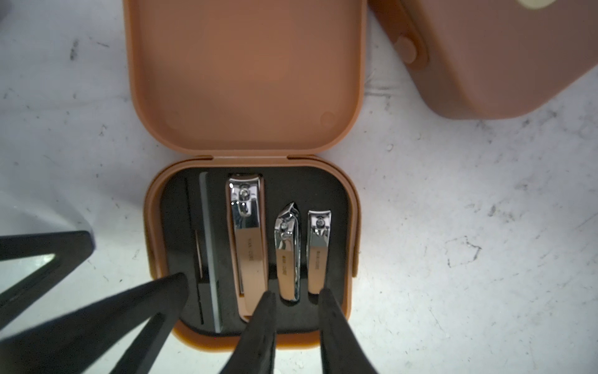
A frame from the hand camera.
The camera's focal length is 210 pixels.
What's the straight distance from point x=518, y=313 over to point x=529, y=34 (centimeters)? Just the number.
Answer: 17.1
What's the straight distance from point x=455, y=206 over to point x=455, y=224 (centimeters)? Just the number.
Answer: 1.1
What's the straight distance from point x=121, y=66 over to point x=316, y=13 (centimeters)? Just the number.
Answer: 10.1
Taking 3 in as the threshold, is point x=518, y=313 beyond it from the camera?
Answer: Yes
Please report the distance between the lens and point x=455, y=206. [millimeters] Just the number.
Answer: 130
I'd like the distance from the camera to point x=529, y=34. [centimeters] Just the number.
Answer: 8.4
